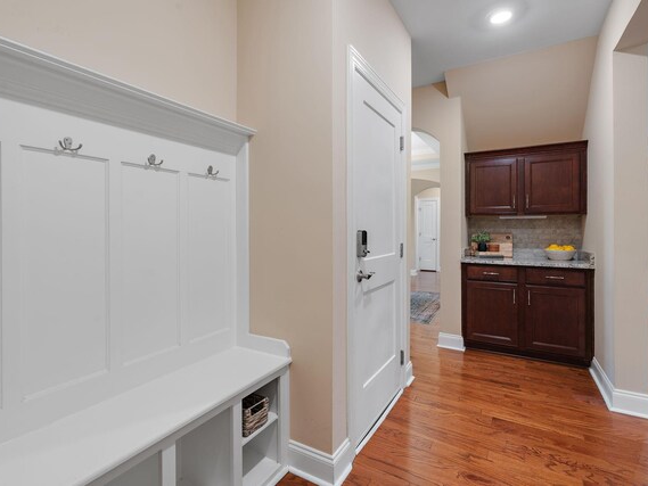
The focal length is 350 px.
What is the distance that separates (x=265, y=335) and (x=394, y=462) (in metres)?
0.94

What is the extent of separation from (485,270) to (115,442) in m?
3.27

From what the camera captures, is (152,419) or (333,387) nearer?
(152,419)

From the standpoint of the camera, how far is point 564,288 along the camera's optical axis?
124 inches

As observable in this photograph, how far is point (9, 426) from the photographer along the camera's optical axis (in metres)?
1.08

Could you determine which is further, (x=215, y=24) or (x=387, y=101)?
(x=387, y=101)

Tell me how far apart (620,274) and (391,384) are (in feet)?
5.58

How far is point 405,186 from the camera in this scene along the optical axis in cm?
270

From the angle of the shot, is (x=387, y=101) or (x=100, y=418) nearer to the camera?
(x=100, y=418)

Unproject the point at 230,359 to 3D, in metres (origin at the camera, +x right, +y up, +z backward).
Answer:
(-0.48, -0.59, -1.78)

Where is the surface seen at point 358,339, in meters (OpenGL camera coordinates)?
(0.18, -0.53, -1.93)

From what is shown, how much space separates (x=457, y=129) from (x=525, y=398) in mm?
2437

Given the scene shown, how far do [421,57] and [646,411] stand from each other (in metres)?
3.10

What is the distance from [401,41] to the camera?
8.45 ft

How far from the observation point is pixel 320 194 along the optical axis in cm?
168

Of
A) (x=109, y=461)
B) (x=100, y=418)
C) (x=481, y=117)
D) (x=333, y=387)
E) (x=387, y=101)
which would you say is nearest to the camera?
(x=109, y=461)

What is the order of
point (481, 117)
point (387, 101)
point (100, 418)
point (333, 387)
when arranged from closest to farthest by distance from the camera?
point (100, 418) < point (333, 387) < point (387, 101) < point (481, 117)

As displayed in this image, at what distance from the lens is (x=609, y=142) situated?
99.0 inches

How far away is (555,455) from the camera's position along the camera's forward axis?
1925 millimetres

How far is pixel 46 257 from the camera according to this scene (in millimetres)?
1164

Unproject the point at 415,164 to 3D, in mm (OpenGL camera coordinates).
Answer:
(1997, 1732, -7822)

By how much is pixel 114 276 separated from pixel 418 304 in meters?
4.84

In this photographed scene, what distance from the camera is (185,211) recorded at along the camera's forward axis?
5.41 ft
